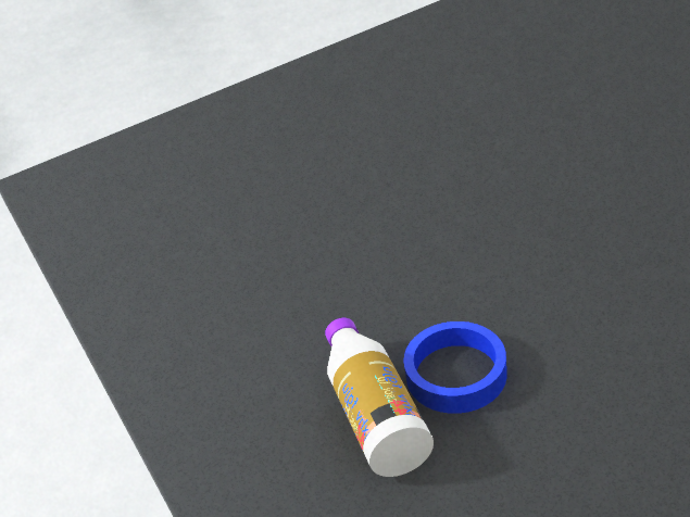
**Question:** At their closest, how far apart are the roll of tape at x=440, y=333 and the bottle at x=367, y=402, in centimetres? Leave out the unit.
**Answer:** 1

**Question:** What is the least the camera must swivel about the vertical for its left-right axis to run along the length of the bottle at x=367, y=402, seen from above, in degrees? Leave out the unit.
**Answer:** 71

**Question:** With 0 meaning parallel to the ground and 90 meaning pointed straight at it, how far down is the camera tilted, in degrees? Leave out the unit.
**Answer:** 40

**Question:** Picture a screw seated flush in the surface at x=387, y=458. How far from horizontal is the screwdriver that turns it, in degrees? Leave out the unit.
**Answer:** 0

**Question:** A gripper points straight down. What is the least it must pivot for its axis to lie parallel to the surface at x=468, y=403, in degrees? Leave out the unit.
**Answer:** 0

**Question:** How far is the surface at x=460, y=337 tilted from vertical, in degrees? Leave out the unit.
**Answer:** 0

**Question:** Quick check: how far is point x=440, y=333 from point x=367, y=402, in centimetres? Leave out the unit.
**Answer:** 13

